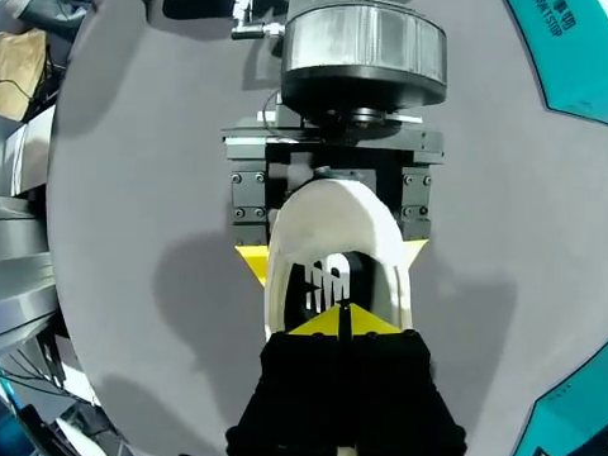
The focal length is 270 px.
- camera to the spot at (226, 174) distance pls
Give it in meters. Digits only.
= 0.208
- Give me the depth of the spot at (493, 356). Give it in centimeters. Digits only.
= 21.2
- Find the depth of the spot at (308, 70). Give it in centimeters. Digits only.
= 7.3
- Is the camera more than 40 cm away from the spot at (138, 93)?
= no
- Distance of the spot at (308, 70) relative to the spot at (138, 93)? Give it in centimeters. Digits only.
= 23.1
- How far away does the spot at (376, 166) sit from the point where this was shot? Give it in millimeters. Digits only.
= 200
